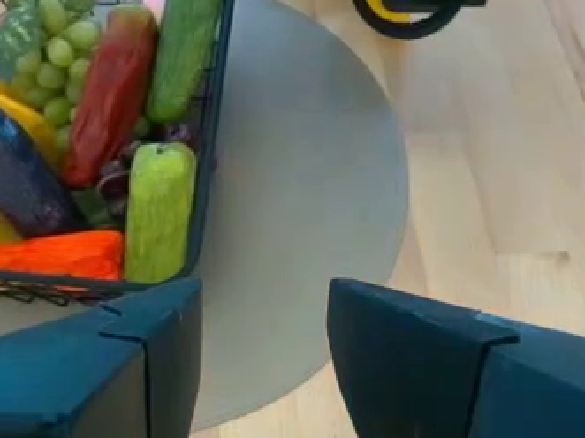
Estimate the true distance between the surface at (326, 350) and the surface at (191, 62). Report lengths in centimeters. 20.7 cm.
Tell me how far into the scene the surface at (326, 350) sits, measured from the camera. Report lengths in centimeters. 37.3 cm.
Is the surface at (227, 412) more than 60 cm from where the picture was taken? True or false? False.
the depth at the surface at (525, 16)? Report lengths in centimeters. 50.2 cm.
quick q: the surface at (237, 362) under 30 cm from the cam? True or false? False.
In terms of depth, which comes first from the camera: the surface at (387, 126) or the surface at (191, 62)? The surface at (191, 62).
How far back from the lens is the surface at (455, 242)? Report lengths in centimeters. 40.9 cm.
